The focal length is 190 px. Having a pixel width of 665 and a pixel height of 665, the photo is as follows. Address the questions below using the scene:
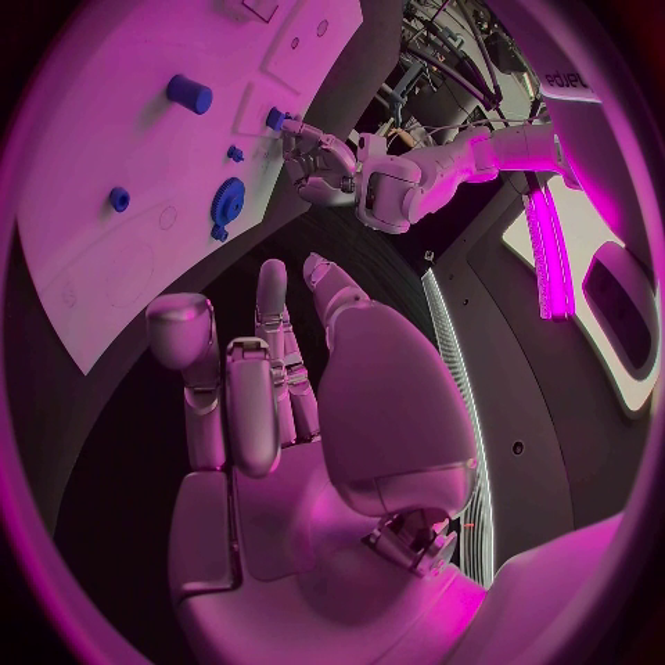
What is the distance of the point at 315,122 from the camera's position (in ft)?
0.95

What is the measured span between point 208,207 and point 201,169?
0.174ft

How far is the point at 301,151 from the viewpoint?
0.779 feet

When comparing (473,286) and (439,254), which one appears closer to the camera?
(473,286)

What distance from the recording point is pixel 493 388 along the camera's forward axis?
1101 mm

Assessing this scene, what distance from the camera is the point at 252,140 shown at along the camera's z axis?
0.609 feet

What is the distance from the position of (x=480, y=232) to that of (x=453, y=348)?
1.66 metres

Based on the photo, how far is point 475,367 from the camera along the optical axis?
1.34 m

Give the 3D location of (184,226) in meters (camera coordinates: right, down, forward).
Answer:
(-0.169, -0.101, 0.171)

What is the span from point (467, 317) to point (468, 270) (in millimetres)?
669

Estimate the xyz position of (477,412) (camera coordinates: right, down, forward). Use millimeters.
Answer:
(1179, 503, 1142)

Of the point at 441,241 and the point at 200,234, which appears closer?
the point at 200,234

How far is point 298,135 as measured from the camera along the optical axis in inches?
8.25

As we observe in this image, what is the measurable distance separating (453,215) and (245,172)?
3363 millimetres

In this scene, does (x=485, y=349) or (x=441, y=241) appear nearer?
(x=485, y=349)

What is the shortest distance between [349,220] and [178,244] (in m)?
2.13

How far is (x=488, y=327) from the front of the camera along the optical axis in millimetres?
1386

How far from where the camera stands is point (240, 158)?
6.73 inches

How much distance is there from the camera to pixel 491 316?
140.2 centimetres

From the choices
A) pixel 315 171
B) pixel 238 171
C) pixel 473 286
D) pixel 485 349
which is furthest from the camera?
pixel 473 286

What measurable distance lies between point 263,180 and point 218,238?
0.12m

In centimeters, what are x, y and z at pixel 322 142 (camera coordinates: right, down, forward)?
(-0.7, -21.0, 20.7)

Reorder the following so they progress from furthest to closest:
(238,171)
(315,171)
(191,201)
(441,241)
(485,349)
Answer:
1. (441,241)
2. (485,349)
3. (315,171)
4. (238,171)
5. (191,201)
